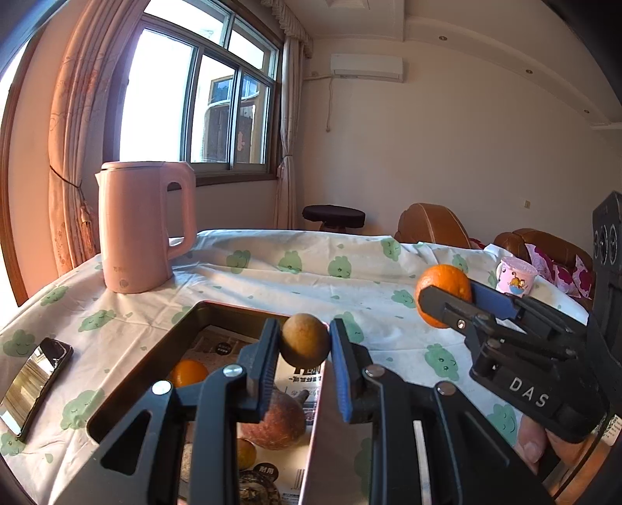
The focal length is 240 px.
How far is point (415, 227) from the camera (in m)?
1.579
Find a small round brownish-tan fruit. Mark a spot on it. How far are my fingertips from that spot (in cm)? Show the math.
Where the fingertips would meet: at (303, 327), depth ≈ 13.1 cm
Small round brownish-tan fruit: at (305, 342), depth ≈ 10.4 cm
Ahead = object depth − fingertip depth = 10.4 − 13.1 = -2.7 cm
Right of the fingertips ≈ 0.1 cm
Down from the fingertips ≈ 0.0 cm
Distance = √(ahead² + right² + down²) = √((-2.7)² + 0.1² + 0.0²) = 2.7 cm
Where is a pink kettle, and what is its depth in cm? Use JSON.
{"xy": [137, 253], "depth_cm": 31.4}
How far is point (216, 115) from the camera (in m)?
1.453
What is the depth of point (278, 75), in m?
1.860
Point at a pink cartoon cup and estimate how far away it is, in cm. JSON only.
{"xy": [508, 270], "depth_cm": 36.8}
